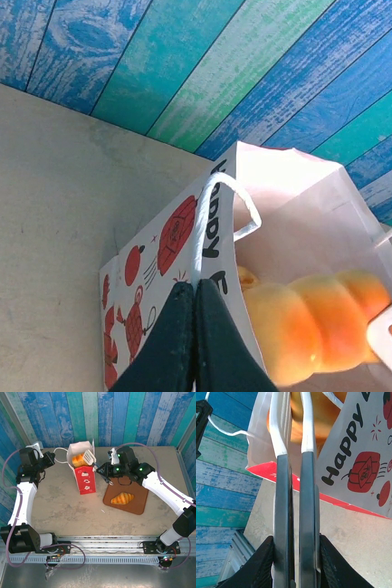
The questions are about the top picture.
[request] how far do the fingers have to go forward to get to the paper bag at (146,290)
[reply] 0.130 m
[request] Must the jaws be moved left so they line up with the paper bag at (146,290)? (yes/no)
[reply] Yes
